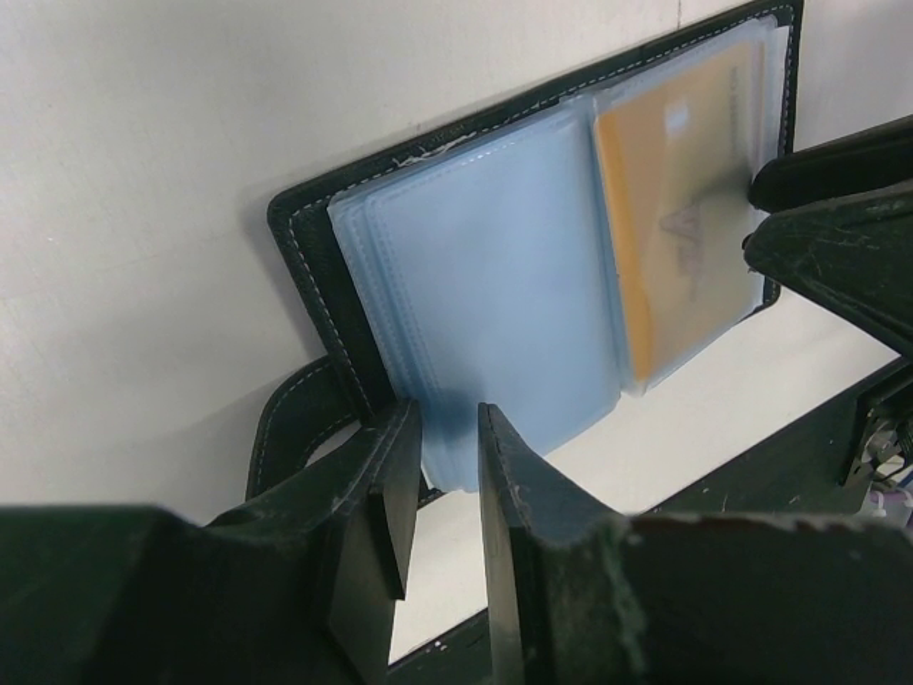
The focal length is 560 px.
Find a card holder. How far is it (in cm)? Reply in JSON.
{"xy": [471, 288], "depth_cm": 13.7}
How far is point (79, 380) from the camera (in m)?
0.110
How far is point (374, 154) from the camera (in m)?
0.119
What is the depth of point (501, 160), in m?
0.127
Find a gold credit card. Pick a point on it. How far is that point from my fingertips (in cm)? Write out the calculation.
Where the fingertips would meet: pixel (445, 408), depth ~ 15.0 cm
Gold credit card: pixel (676, 143), depth ~ 14.7 cm
Forward = object depth - fingertip depth = 14.7 - 15.0 = -0.3 cm
Right of the fingertips ~ 6.1 cm
Down from the fingertips ~ -7.0 cm
Straight-line distance = sqrt(forward**2 + right**2 + down**2) = sqrt((-0.3)**2 + 6.1**2 + (-7.0)**2) = 9.3 cm
